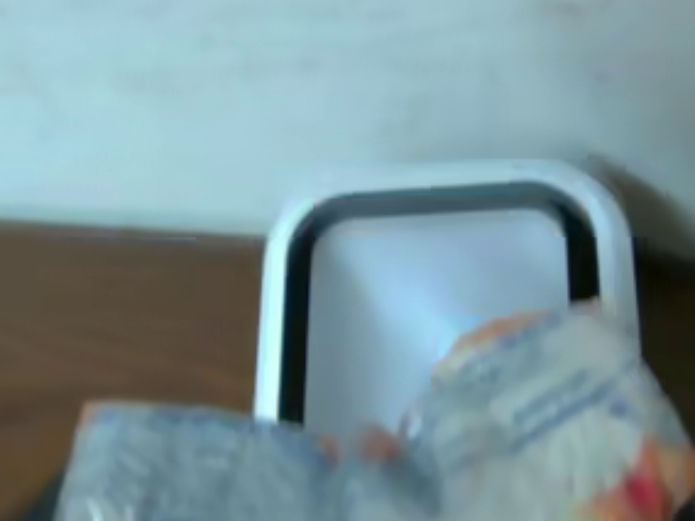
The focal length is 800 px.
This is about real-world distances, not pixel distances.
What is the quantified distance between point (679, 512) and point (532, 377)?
17 mm

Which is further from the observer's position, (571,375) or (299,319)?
(299,319)

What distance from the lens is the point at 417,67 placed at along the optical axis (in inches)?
8.00

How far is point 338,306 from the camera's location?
0.595 ft

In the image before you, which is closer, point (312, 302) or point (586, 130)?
point (312, 302)

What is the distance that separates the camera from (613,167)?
0.213 m

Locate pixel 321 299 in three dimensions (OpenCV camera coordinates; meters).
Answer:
(-0.006, 0.009, 0.183)

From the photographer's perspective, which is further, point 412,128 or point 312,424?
point 412,128

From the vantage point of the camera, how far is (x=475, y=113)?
0.212 metres

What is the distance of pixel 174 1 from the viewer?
0.209 meters

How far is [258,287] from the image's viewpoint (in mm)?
294

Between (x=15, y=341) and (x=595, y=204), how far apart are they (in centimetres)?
23.5

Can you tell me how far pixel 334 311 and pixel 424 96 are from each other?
6.8 centimetres

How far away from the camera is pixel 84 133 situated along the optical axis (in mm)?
276

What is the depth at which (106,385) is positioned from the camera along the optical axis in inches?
11.38

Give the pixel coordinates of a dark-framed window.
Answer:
(444, 297)

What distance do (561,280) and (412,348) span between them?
0.035 m

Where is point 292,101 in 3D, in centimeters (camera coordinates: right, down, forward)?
(-1.6, -4.7, 22.9)
